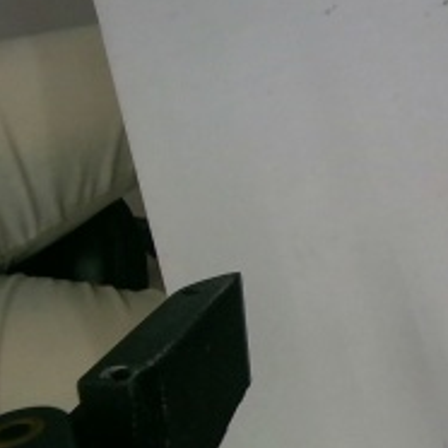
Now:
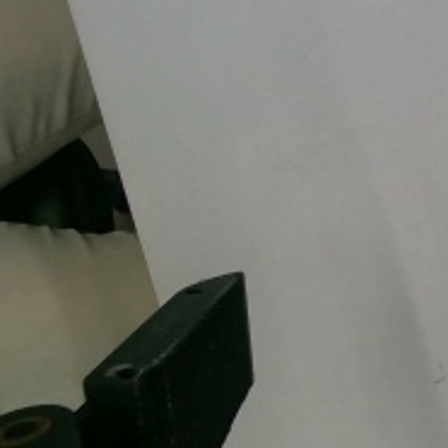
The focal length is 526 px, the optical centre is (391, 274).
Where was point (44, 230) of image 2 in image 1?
[85, 286]
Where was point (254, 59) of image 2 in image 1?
[280, 155]
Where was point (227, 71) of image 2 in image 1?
[256, 165]
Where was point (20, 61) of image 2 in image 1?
[72, 135]
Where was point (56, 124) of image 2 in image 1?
[101, 188]
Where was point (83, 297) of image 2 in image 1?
hidden
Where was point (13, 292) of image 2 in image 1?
[56, 349]
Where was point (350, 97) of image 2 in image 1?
[366, 190]
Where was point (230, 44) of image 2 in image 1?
[259, 141]
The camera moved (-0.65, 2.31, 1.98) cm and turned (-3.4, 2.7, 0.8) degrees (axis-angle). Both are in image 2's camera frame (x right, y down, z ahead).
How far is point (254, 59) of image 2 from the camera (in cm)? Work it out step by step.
Match in image 1: (280, 155)
Lens distortion: small
Without the rotation = (280, 155) rotated by (3.4, -2.7, -0.8) degrees = (250, 122)
Shift in y = 122 - 59 = 63 px
Pixels from centre = 122 - 274 = -152 px
Depth = (focal length · move down - pixels from centre · move ahead) / shift = (526 · 2.31 - (-152) · 1.98) / 63 = (1215.06 - (-300.96)) / 63 = 1516.02 / 63 = 24.1 cm
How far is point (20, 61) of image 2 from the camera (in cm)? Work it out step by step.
Match in image 1: (72, 135)
Lens distortion: too large to triangulate
Estimated depth ≈ 38.0 cm
